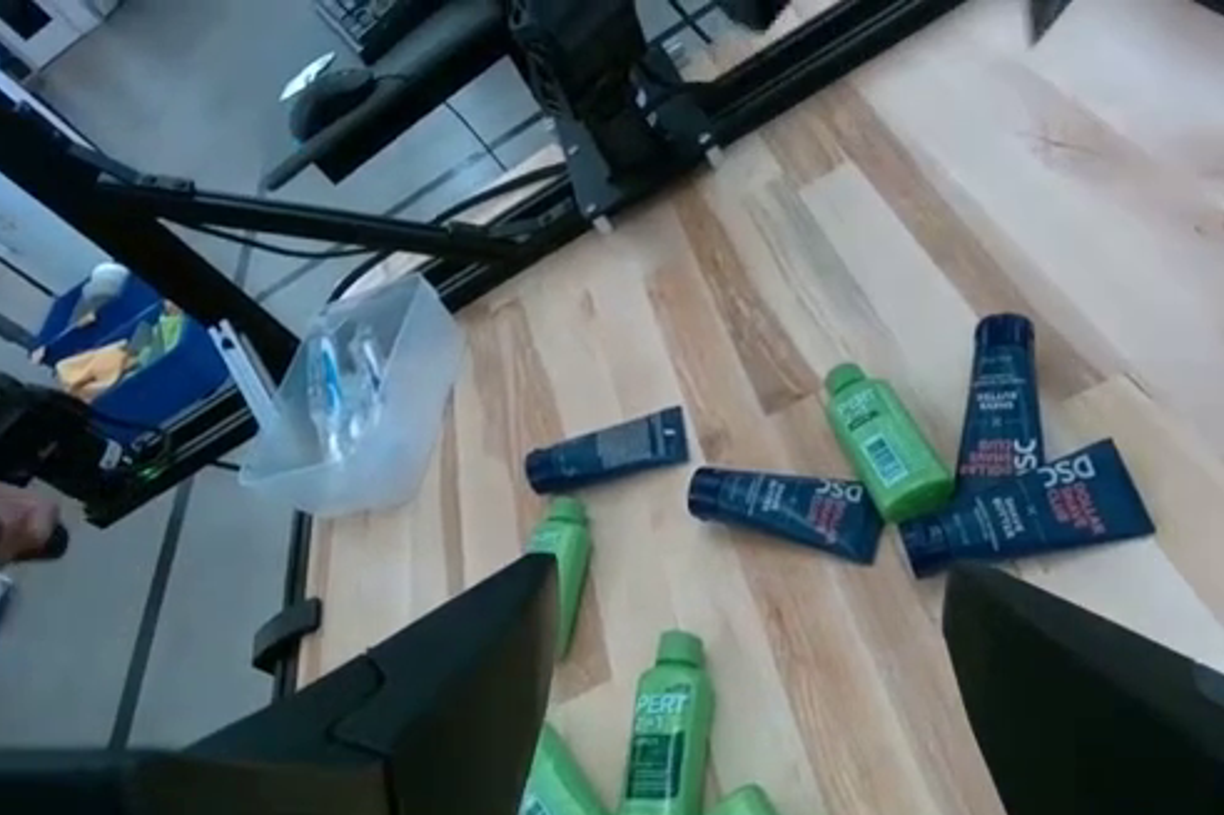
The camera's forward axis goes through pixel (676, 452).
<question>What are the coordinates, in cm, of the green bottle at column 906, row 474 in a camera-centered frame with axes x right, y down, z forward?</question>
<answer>[11.0, 1.1, 39.1]</answer>
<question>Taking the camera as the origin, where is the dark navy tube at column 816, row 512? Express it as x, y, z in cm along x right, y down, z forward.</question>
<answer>[7.1, 3.1, 41.5]</answer>
